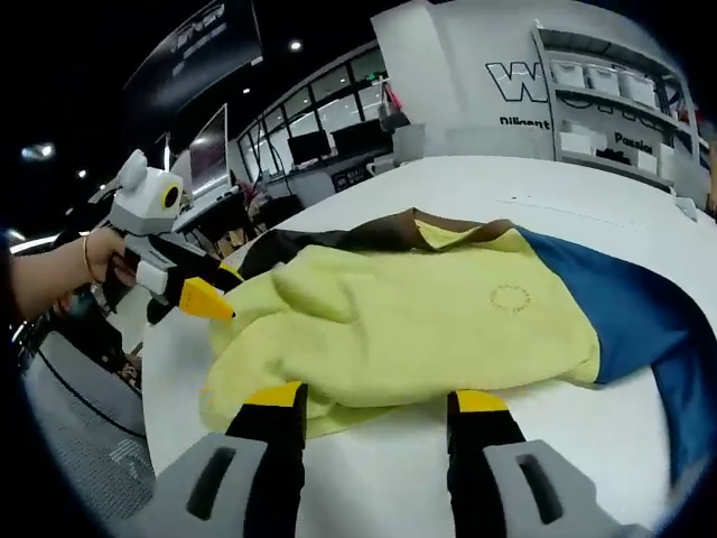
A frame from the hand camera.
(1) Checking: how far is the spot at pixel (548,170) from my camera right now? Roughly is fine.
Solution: Around 19 inches.
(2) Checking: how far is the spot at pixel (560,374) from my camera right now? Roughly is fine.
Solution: Around 4 inches.
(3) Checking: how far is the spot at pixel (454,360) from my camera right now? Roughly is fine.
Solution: Around 5 inches.
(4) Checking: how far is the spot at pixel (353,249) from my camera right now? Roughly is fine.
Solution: Around 11 inches.
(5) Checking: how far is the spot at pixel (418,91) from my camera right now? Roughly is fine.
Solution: Around 72 inches.
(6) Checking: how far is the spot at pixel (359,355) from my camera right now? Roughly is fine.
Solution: Around 6 inches.
